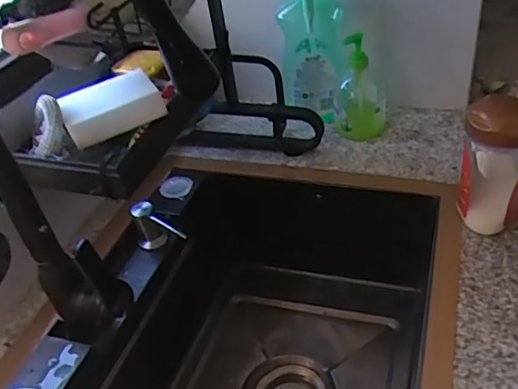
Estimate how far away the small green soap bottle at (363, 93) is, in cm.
81.8
